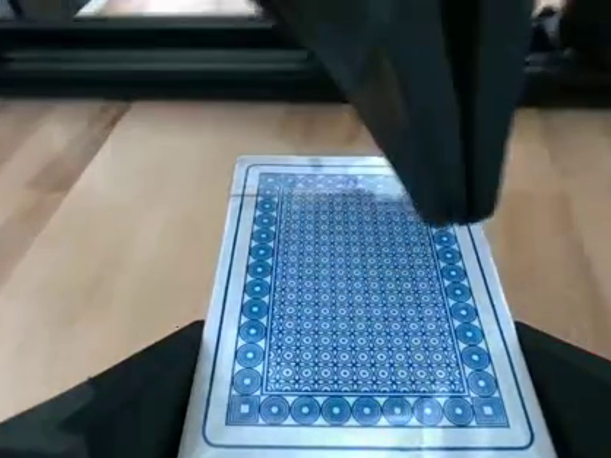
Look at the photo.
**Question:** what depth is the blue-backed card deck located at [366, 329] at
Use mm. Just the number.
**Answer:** 105

